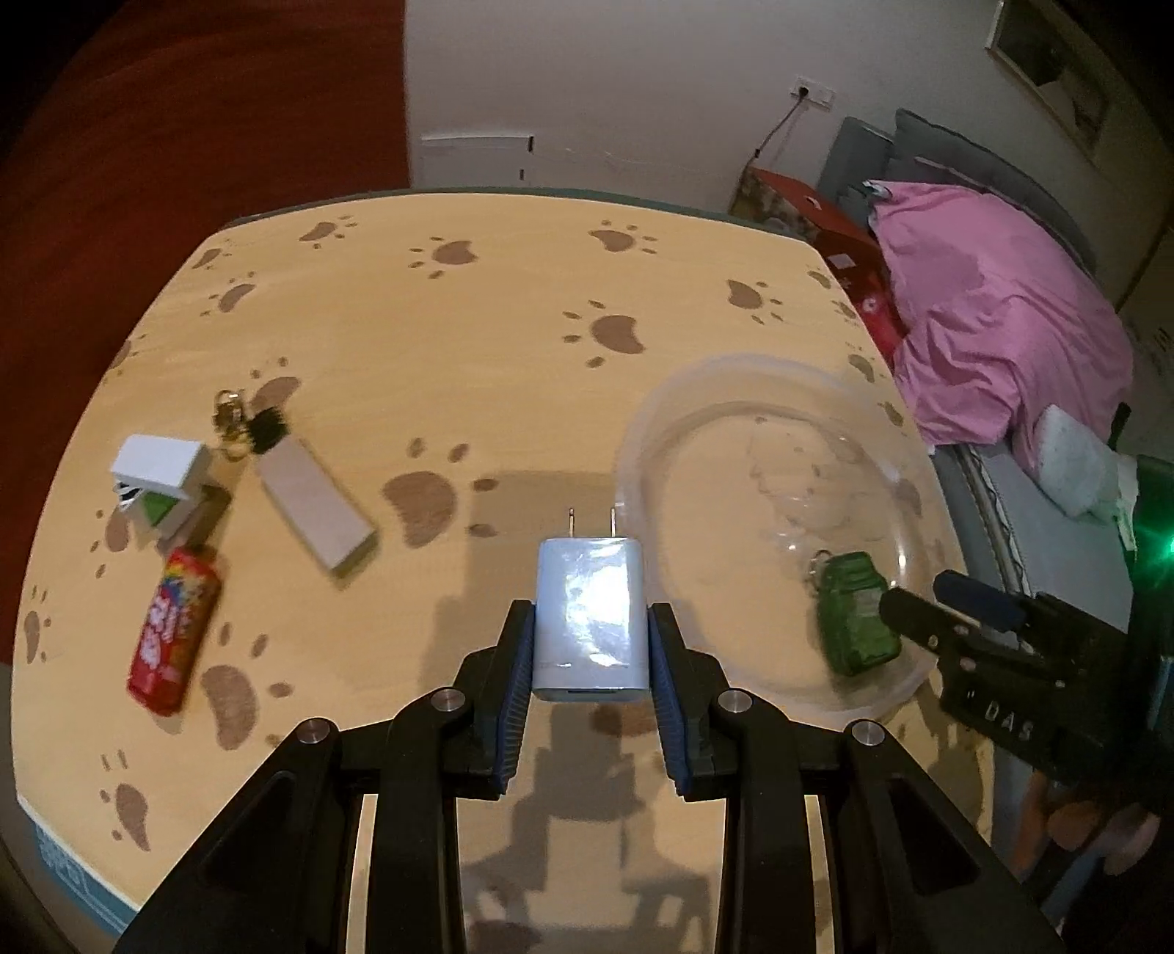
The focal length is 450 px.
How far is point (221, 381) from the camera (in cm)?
24.6
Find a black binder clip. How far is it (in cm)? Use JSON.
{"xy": [265, 430], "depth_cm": 21.2}
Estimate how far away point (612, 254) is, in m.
0.36
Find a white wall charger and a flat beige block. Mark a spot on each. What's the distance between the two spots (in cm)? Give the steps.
White wall charger: pixel (591, 580), depth ≈ 11.6 cm
Flat beige block: pixel (316, 507), depth ≈ 20.2 cm
Difference across the image ≈ 14.0 cm
Depth difference = 20.2 - 11.6 = 8.6 cm
Straight-line distance = √(difference across the image² + depth difference²) = √(14.0² + 8.6²) = 16.4 cm
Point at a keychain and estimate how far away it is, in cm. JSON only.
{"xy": [855, 621], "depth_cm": 20.1}
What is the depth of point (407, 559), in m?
0.21
